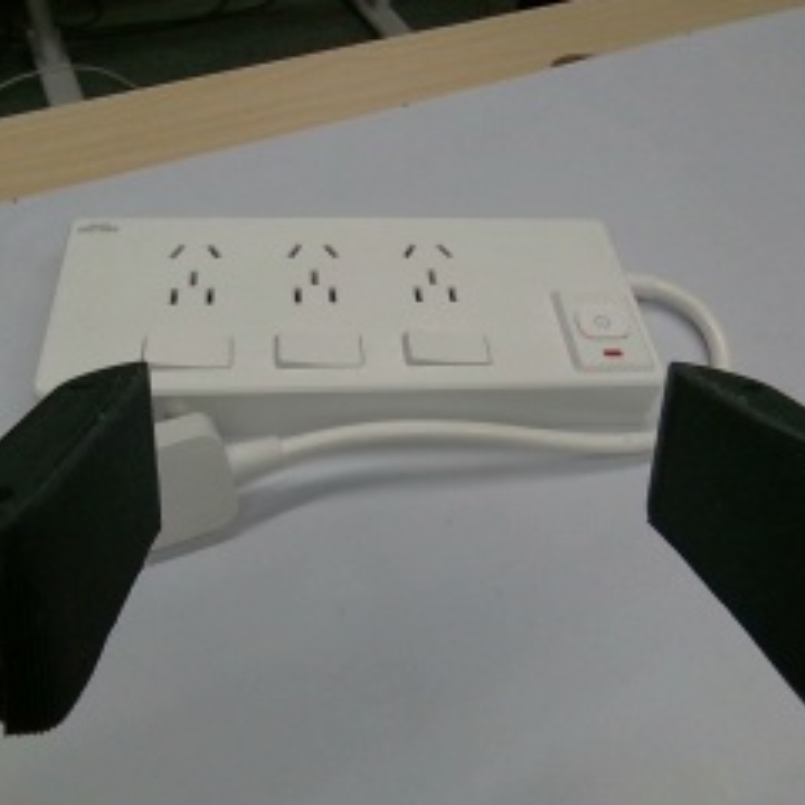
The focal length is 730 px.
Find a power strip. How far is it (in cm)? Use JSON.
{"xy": [306, 323], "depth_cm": 25.5}
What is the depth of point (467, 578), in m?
0.228
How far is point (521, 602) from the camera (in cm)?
22.4
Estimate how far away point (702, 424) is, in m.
0.094
